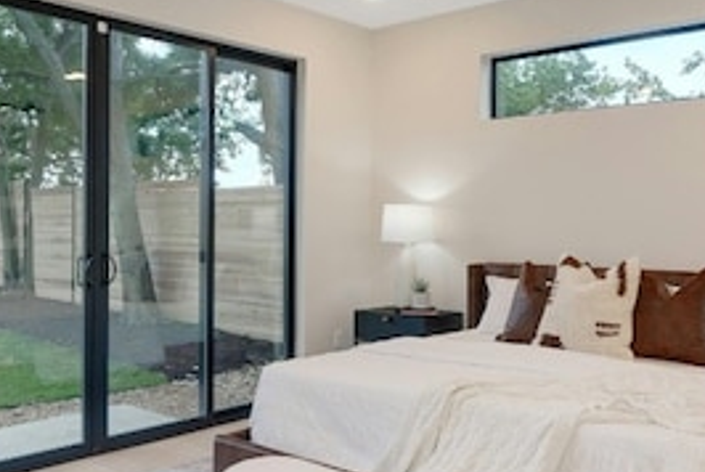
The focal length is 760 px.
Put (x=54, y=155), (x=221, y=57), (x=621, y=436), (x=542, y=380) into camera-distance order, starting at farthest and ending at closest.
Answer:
1. (x=221, y=57)
2. (x=54, y=155)
3. (x=542, y=380)
4. (x=621, y=436)

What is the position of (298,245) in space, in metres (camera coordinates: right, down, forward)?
(-0.39, 0.07, 5.46)

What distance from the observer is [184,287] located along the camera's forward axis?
4.94m

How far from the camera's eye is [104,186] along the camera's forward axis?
4432mm

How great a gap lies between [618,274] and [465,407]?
5.32 ft

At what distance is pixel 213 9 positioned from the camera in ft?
15.9

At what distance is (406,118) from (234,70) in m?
1.35

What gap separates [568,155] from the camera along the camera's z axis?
4780mm

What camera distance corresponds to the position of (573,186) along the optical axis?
4.75m

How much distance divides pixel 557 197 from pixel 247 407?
2.53 metres

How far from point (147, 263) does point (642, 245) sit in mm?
3009

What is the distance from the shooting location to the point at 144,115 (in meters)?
4.67

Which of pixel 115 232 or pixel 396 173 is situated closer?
pixel 115 232

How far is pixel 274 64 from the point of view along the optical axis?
213 inches

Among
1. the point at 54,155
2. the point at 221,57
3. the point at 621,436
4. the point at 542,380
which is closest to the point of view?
the point at 621,436

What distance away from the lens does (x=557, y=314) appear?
157 inches

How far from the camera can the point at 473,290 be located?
5062 mm

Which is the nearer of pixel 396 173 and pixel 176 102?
pixel 176 102

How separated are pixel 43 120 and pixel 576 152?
3.16m

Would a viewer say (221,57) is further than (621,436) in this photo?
Yes

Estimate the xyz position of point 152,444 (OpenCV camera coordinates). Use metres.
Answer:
(-1.21, 1.26, 4.63)

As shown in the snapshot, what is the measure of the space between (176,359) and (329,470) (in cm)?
237

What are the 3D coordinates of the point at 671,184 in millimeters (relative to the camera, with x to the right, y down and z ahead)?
(1852, -301, 4342)
